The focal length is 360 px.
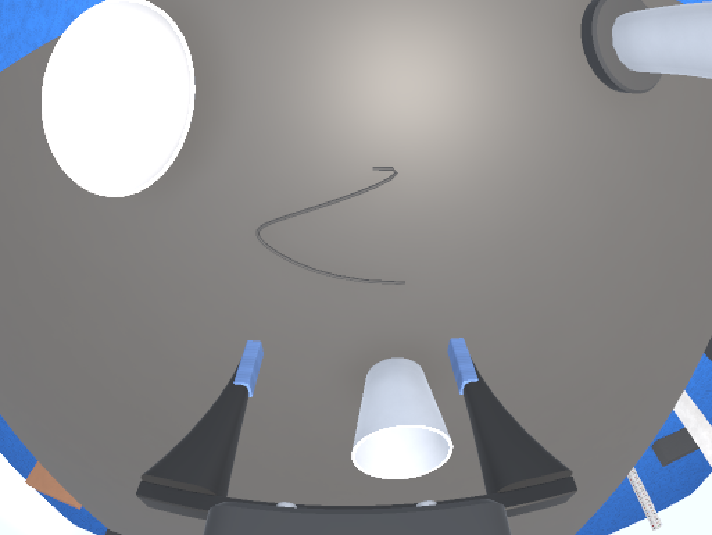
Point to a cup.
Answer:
(393, 407)

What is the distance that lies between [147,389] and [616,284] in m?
0.567

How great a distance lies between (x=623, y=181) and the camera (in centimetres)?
26.7

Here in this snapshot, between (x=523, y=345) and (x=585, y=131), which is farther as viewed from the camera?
(x=523, y=345)

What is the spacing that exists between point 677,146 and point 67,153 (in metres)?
0.571

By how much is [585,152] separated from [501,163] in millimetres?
83

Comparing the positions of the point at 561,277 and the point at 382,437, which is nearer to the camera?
the point at 561,277

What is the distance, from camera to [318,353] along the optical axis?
0.352 m

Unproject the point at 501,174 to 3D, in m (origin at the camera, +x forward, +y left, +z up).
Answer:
(0.270, -0.119, 0.074)

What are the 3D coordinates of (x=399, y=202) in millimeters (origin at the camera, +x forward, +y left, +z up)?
(282, -34, 52)

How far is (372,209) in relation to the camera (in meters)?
0.285

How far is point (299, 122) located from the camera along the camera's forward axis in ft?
0.833

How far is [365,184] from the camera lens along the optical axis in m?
0.276

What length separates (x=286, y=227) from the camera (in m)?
0.292

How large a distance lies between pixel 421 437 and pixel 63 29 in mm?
1563

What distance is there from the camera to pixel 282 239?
11.71 inches

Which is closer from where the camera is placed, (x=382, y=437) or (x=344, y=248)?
(x=344, y=248)

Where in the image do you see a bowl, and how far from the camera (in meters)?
[118,96], 0.234 meters

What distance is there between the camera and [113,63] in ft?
0.720
